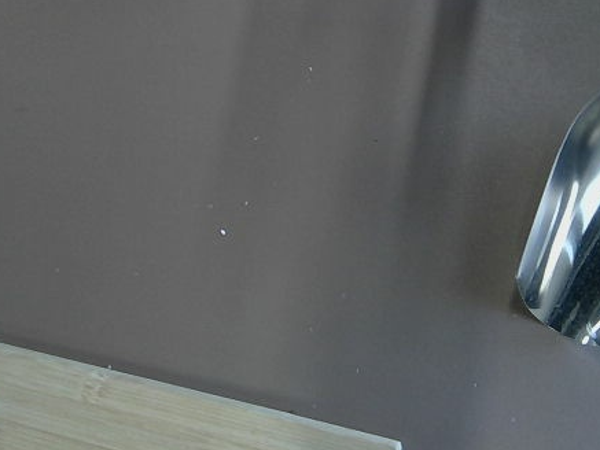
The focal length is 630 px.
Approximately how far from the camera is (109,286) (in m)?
0.42

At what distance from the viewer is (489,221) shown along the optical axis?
0.37 meters

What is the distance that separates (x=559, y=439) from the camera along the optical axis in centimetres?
34.0

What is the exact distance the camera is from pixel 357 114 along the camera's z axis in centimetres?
39.6

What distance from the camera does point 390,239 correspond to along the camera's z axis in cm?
37.9

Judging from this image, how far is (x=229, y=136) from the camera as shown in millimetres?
415

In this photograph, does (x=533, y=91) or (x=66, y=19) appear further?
(x=66, y=19)

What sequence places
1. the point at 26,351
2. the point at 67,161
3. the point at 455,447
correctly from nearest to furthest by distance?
the point at 455,447
the point at 26,351
the point at 67,161

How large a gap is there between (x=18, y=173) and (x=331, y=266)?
0.23 m

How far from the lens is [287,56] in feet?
1.36

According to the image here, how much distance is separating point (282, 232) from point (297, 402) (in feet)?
0.34

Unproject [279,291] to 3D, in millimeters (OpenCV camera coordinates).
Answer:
(-12, 41, 391)

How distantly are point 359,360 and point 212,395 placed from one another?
90 millimetres

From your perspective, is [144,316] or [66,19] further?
[66,19]

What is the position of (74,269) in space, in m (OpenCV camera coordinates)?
(-0.147, 0.029, 0.427)

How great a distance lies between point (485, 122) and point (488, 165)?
0.087 feet

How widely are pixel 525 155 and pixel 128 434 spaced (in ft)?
0.94

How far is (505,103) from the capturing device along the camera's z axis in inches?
14.76

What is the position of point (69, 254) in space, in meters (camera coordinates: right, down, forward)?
(-0.152, 0.019, 0.430)

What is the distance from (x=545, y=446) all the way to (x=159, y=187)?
28.0cm

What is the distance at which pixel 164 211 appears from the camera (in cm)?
41.8

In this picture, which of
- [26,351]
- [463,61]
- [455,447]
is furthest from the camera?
[26,351]
